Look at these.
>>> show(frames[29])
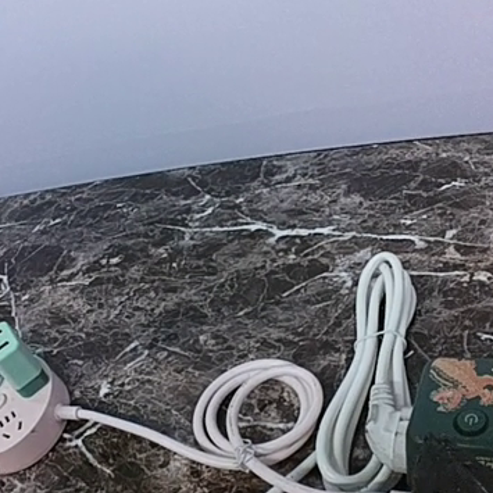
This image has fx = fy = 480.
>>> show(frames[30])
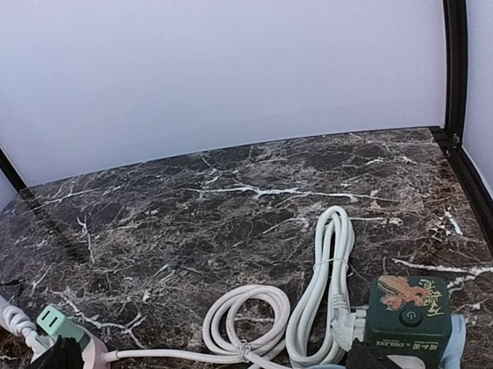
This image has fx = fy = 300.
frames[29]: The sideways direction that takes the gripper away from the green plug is right.
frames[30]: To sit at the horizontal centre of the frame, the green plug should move right.
